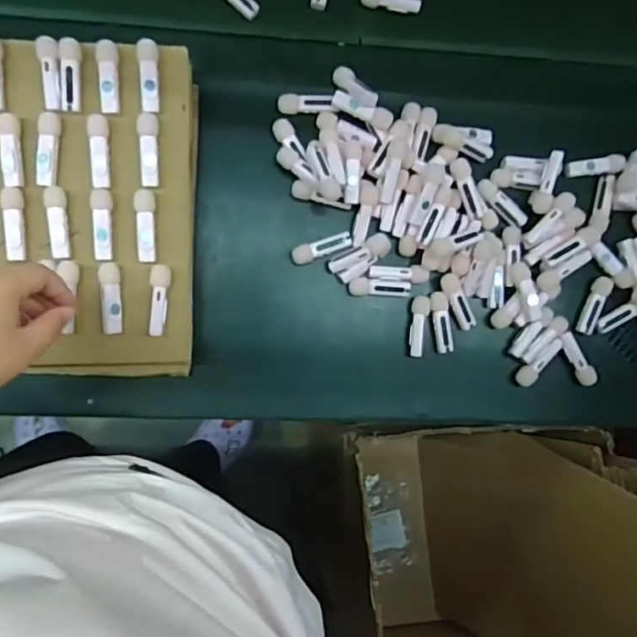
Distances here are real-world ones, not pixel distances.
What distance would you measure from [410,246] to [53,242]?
0.355 metres

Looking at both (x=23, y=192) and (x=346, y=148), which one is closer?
(x=23, y=192)

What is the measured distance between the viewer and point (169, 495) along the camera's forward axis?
382 mm

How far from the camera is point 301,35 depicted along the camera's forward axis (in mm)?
621

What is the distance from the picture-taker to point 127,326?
0.530 metres

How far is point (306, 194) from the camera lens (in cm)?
60.5

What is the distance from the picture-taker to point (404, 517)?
101.3 cm

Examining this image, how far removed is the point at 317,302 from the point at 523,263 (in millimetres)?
226

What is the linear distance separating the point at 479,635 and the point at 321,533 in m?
0.389

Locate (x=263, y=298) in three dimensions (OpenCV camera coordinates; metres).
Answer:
(-0.060, -0.021, 0.621)

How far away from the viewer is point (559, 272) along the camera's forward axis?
0.635 meters

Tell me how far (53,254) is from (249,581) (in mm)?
330

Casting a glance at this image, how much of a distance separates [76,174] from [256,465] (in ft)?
2.939

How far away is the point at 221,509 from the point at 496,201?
440 mm

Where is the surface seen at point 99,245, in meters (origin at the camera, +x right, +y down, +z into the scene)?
(-0.199, -0.067, 0.515)

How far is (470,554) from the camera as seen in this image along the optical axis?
0.935 metres

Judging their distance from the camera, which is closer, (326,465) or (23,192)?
(23,192)

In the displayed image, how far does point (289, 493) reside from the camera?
126.3 centimetres

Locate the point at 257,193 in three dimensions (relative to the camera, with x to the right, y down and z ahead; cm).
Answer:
(-6.5, -13.2, 60.9)

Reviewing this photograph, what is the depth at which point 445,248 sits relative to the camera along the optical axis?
60.4cm

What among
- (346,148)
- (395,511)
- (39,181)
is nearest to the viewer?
(39,181)

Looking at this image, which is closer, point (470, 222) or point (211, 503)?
point (211, 503)

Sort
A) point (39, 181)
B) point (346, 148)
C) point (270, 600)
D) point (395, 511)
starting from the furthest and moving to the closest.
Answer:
1. point (395, 511)
2. point (346, 148)
3. point (39, 181)
4. point (270, 600)
